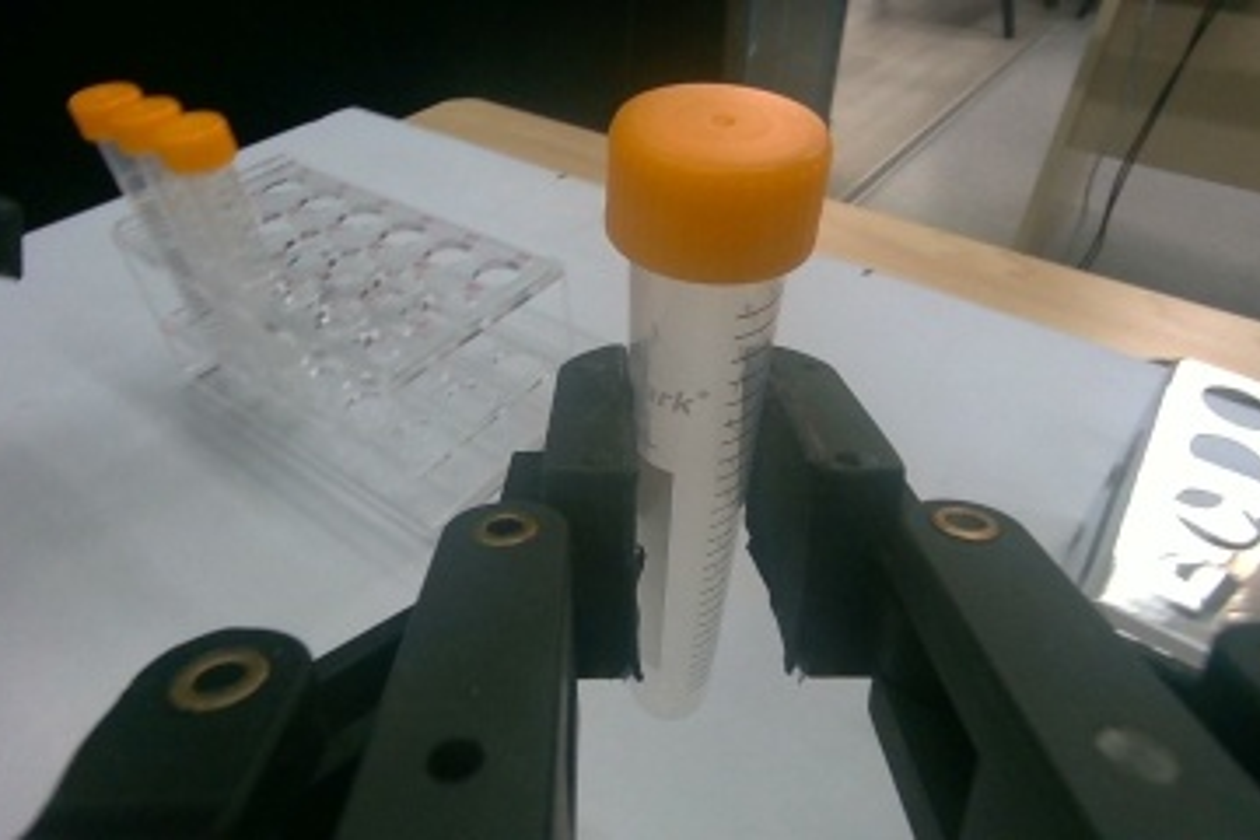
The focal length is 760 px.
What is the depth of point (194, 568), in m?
0.255
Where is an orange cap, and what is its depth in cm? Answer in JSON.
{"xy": [722, 148], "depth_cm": 5.9}
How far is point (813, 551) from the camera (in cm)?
7.6
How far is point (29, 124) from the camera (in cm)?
71.0
